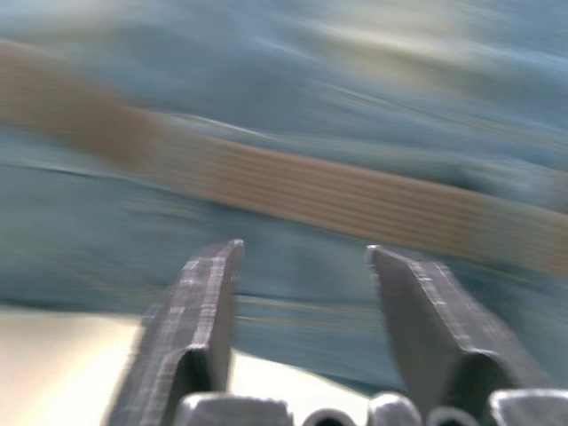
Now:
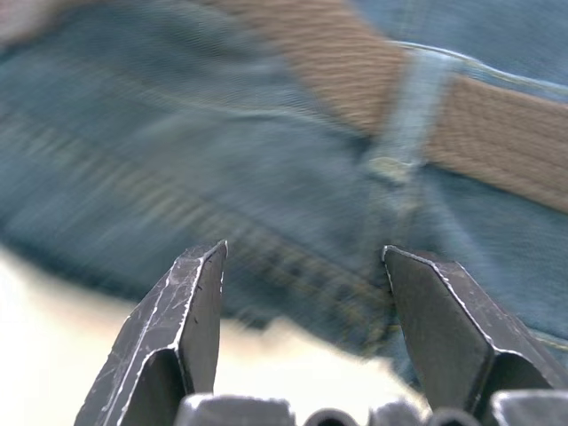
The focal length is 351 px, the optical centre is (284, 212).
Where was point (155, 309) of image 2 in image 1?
on the gripper
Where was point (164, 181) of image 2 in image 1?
out of view
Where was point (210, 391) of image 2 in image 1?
on the gripper
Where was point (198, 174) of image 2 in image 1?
out of view
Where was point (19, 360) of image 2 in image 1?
out of view
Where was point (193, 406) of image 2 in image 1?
on the gripper
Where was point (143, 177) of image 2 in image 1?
out of view
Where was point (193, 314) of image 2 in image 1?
on the gripper
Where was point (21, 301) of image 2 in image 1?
out of view
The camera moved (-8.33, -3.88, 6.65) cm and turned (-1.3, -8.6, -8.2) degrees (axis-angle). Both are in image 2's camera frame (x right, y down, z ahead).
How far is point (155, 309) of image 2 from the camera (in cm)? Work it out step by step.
In image 1: it moves with the camera, so can't triangulate
Depth by eye: about 6.7 cm
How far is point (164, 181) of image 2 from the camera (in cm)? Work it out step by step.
In image 1: out of view, so can't triangulate
Depth by eye: about 12.2 cm
